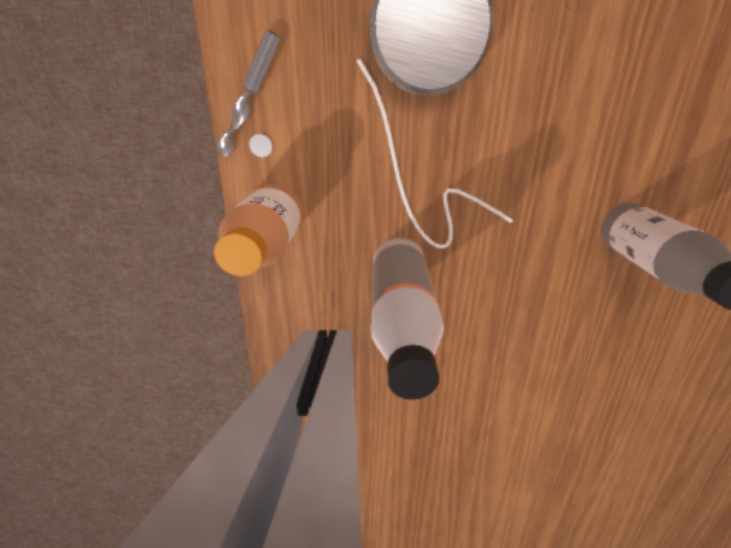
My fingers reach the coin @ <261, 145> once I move 9.0 cm left, 2.7 cm up and 22.1 cm forward.
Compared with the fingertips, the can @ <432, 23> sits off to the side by 4.6 cm right.
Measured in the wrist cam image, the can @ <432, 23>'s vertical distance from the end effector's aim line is 10.9 cm up.
